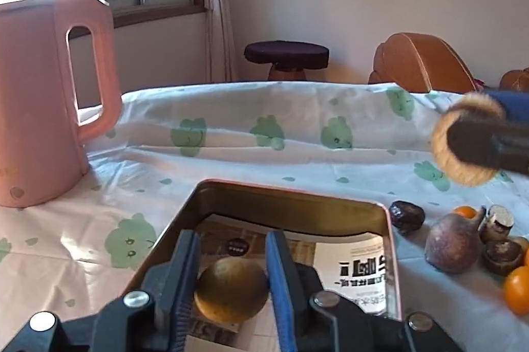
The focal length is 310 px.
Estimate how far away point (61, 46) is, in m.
0.276
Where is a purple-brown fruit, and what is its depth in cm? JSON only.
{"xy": [453, 244], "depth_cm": 18.6}
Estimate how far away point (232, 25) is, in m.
2.426
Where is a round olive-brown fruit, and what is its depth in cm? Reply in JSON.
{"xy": [231, 297], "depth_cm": 10.0}
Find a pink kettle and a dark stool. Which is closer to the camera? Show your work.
Pink kettle: at (31, 103), depth ≈ 26.3 cm
Dark stool: at (286, 55), depth ≈ 194.1 cm
Depths: 26.3 < 194.1
Answer: pink kettle
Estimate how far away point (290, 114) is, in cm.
40.0
